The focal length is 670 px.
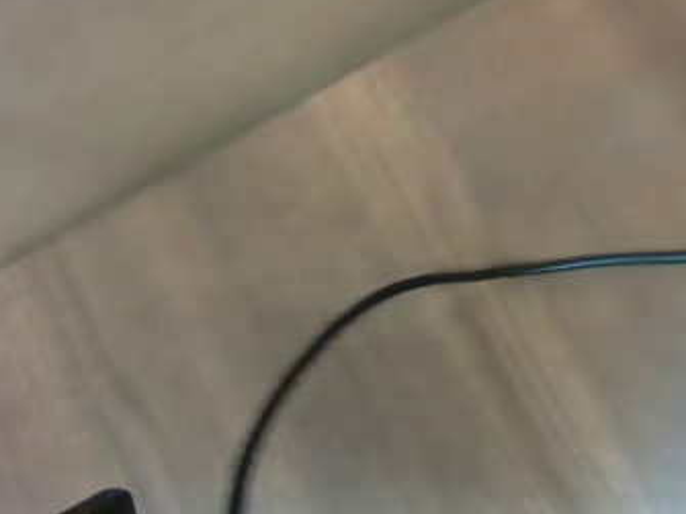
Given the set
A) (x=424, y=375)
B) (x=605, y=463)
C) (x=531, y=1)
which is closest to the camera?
(x=605, y=463)

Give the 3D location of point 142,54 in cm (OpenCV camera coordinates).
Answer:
(-7.4, -7.6, 27.0)

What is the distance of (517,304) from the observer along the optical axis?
26.7 cm

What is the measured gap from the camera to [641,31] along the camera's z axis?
0.29 meters

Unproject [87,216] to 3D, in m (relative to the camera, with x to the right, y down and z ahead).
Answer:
(-0.116, -0.018, 0.330)

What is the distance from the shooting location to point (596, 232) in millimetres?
266

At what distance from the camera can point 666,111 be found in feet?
0.90

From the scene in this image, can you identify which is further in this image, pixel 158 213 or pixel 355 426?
pixel 158 213

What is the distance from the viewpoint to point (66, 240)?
0.33 meters

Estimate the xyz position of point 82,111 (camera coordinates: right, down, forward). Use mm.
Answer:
(-100, -56, 282)

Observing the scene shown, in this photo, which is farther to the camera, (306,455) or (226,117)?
(226,117)

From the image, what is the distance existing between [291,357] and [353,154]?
9.4cm

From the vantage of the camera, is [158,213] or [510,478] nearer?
[510,478]

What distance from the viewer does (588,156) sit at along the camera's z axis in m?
0.28

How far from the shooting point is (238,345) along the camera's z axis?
293 millimetres

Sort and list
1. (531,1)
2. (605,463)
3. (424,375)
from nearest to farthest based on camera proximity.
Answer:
1. (605,463)
2. (424,375)
3. (531,1)

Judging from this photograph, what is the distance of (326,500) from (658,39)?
0.800 feet

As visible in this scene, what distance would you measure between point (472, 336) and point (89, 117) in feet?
0.58

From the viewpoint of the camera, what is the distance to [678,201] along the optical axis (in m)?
0.26

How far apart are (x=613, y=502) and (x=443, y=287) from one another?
0.355 feet

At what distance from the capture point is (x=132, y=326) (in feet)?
1.01

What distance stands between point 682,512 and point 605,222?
119mm

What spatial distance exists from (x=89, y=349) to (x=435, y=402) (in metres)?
0.15
